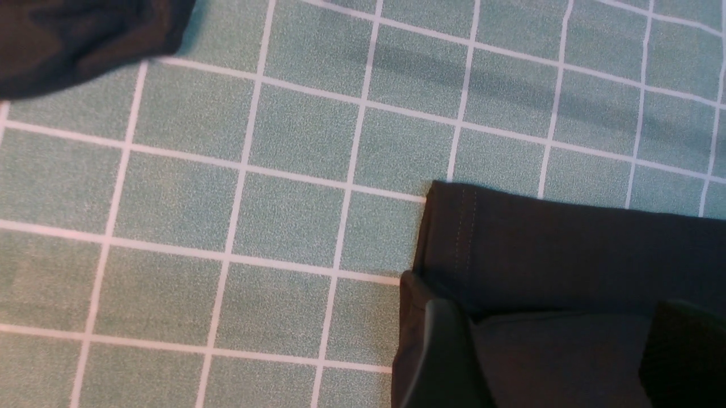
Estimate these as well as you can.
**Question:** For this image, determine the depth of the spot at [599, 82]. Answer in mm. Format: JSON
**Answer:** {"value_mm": 263}

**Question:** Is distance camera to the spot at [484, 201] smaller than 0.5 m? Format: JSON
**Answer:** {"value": true}

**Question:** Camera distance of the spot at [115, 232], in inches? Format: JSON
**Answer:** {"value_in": 8.3}

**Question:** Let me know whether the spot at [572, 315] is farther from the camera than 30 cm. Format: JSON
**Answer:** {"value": false}

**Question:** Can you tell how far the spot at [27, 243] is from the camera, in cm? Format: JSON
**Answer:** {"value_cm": 20.3}

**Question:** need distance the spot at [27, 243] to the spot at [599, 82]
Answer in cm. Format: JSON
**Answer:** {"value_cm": 27.2}

